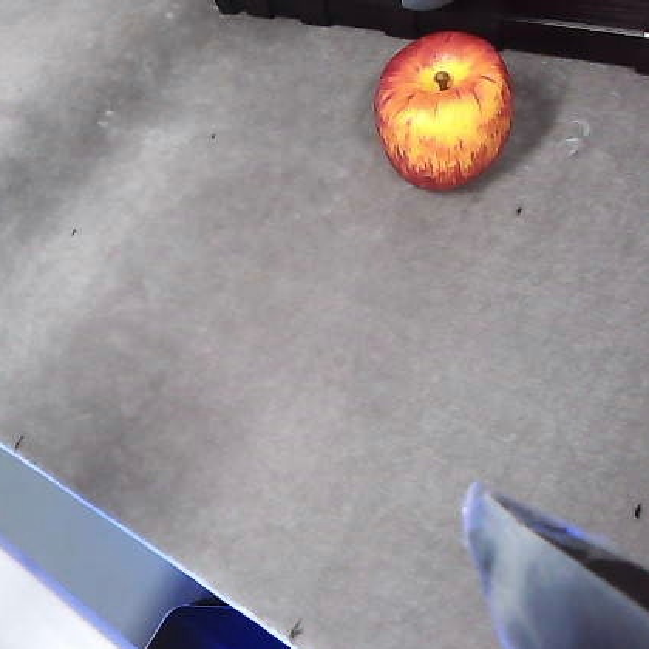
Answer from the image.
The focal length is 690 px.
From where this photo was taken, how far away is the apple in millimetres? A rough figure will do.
344

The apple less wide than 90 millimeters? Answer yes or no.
Yes

